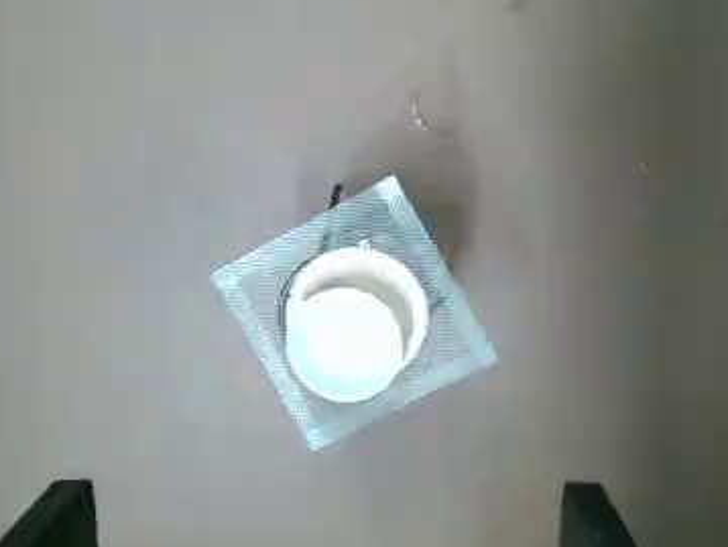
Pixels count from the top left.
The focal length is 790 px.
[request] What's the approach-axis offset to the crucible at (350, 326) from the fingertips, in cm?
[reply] 28.9
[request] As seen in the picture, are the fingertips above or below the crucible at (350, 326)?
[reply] below
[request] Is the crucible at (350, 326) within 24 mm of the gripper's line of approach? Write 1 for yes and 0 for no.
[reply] 0
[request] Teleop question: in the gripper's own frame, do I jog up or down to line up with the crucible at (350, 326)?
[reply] down
